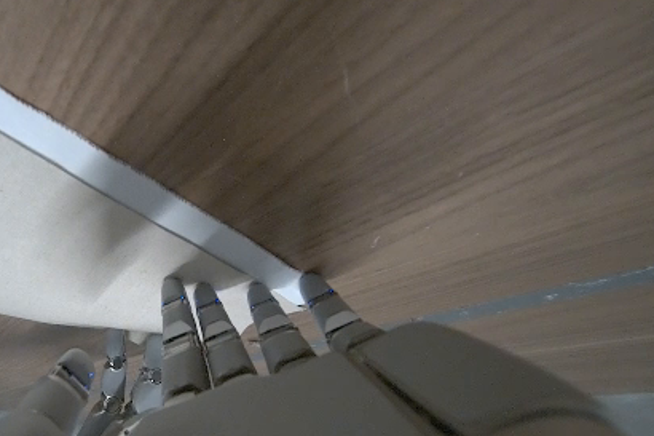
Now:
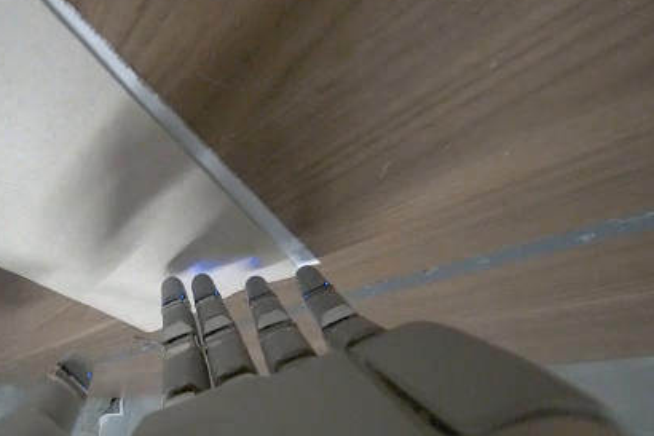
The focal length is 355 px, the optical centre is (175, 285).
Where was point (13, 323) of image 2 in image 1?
[23, 355]
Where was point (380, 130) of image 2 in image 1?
[370, 214]
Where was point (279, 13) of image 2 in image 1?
[289, 135]
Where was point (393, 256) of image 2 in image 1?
[383, 307]
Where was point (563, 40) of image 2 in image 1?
[512, 160]
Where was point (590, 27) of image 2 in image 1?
[532, 153]
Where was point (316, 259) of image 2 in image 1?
hidden
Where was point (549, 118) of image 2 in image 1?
[508, 211]
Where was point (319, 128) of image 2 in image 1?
[319, 211]
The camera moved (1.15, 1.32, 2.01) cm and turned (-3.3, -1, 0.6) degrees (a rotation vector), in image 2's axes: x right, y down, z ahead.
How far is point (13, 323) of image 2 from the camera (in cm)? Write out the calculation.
Same point in image 1: (23, 355)
Lens distortion: small
Corrected for the turn = (23, 355) rotated by (3.3, 1, -0.6) degrees = (32, 335)
Disparity in x = 32 − 13 = 19 px
Pixels from centre = 32 − 175 = -143 px
Depth = (focal length × move right − pixels from centre × move ahead) / disparity = (355 × 1.15 − (-143) × 2.01) / 19 = (408.25 − (-287.43)) / 19 = 695.68 / 19 = 36.6 cm
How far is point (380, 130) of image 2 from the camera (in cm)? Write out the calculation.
Same point in image 1: (370, 214)
Lens distortion: small, but non-square pixels can throw off triangulation
Estimated depth ≈ 12.2 cm
